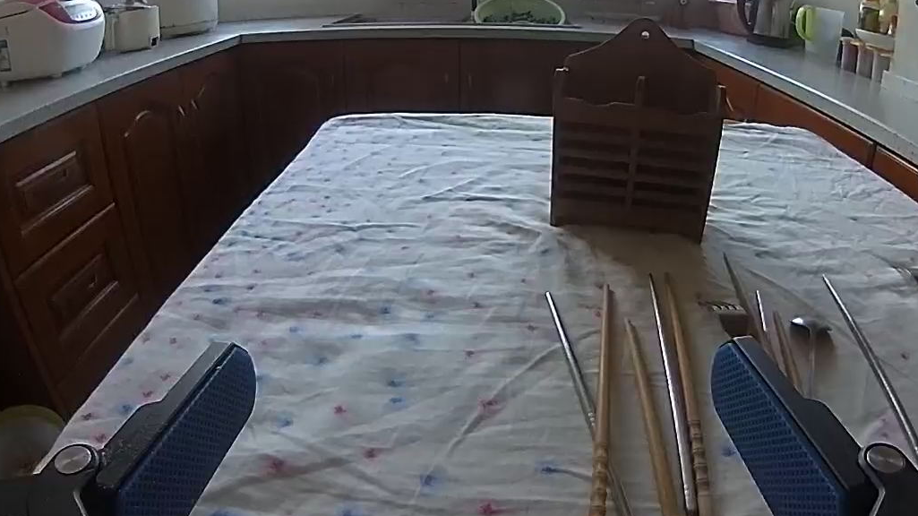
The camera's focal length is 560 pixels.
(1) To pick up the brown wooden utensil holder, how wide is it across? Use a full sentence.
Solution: The brown wooden utensil holder is approximately 14.3 cm in width.
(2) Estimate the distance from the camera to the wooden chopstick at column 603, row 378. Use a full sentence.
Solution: From the lens, the wooden chopstick at column 603, row 378 is about 29.4 cm away.
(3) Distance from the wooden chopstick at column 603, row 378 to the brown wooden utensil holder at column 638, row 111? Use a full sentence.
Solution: Going straight from the brown wooden utensil holder at column 638, row 111 to the wooden chopstick at column 603, row 378 covers 23.5 cm.
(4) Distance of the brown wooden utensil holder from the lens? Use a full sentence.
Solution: In this image, the depth of the brown wooden utensil holder is roughly 44.4 cm.
